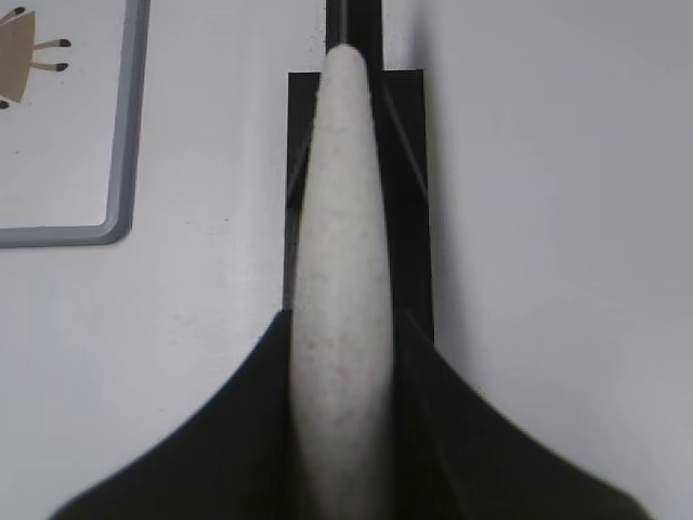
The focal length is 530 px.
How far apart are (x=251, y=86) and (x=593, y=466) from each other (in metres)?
0.27

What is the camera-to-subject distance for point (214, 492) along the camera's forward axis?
5.9cm

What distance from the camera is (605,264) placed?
278mm

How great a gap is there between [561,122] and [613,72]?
0.147ft

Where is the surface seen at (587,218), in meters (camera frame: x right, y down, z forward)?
(0.127, -0.012, 0.284)

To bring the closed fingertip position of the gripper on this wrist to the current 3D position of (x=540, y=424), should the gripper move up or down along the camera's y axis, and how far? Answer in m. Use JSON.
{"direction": "down", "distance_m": 0.064}

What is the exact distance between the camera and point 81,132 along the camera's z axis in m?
0.30

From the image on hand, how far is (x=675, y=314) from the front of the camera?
0.27 metres

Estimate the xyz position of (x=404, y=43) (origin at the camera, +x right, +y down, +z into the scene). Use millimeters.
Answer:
(33, -115, 313)

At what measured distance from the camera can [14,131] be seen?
297 mm

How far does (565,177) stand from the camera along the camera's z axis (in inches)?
11.43

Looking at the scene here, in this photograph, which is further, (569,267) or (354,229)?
(569,267)

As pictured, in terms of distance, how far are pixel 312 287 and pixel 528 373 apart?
0.668 feet

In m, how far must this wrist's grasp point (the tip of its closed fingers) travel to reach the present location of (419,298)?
0.15

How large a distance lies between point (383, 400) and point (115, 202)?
23.8 cm

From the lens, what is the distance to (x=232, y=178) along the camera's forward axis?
295mm

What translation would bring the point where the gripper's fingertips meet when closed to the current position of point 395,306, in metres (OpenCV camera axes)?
(0.025, 0.008, 0.149)

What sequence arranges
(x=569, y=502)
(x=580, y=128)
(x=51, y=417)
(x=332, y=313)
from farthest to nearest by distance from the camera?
(x=580, y=128) > (x=51, y=417) > (x=332, y=313) > (x=569, y=502)

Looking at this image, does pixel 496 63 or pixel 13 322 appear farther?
pixel 496 63

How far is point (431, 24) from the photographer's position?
1.036 feet

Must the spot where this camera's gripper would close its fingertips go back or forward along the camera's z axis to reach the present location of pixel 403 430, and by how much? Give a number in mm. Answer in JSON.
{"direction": "back", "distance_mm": 34}

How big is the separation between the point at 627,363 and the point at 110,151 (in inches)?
11.48

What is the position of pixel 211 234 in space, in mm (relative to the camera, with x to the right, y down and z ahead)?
(-74, -3, 287)

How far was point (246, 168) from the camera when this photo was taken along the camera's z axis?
29.6cm

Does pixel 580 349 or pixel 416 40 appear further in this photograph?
pixel 416 40

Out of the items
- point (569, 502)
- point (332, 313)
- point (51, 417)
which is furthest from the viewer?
point (51, 417)

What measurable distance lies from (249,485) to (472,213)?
0.24 m
